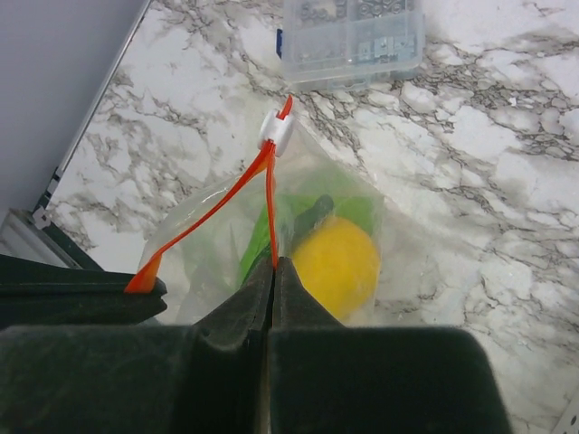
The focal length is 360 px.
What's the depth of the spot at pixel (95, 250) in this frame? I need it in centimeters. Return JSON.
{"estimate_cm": 47.4}

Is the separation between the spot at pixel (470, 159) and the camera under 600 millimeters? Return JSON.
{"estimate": true}

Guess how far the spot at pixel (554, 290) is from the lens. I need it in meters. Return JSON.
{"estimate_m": 0.299}

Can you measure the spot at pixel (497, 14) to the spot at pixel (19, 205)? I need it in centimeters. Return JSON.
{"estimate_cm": 67.0}

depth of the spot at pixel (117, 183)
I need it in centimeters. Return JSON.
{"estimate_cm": 47.1}

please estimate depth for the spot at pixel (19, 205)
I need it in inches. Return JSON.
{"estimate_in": 21.2}

